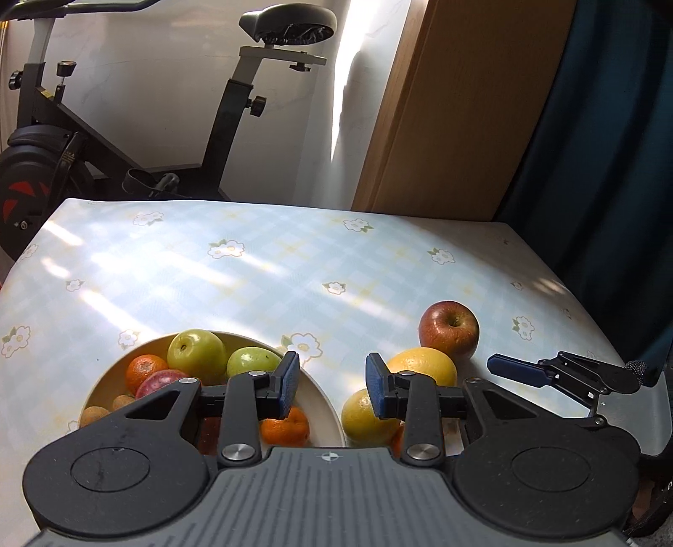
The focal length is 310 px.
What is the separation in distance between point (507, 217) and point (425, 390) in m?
0.667

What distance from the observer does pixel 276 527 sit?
40mm

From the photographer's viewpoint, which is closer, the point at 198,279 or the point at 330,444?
the point at 330,444

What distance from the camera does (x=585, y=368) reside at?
0.616 feet

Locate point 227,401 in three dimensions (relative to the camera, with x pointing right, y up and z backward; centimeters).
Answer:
(-3.0, -3.4, -8.3)

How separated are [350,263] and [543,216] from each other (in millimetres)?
477

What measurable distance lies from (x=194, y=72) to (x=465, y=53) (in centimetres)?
77.1

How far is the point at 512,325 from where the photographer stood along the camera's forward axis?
0.367 m

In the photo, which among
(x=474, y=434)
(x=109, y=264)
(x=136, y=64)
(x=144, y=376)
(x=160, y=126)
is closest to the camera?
(x=474, y=434)

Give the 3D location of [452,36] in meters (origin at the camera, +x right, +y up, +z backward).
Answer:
(0.180, 0.366, -0.330)

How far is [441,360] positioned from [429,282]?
0.573 feet

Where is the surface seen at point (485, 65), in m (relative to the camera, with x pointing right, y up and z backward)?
(0.249, 0.353, -0.368)

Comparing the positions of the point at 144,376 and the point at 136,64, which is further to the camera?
the point at 136,64

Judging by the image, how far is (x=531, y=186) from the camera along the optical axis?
1.800ft

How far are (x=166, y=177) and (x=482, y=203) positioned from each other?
65.5cm

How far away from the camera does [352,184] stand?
61.0 cm

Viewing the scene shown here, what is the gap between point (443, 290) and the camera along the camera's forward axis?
38.9 cm

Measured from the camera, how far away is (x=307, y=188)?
3.101 feet

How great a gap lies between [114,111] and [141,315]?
890 mm

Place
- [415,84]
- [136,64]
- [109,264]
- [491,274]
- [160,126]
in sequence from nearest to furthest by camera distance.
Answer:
[109,264] → [415,84] → [491,274] → [136,64] → [160,126]

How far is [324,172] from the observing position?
783mm

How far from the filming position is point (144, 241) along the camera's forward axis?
340 mm

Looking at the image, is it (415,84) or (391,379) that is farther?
(415,84)
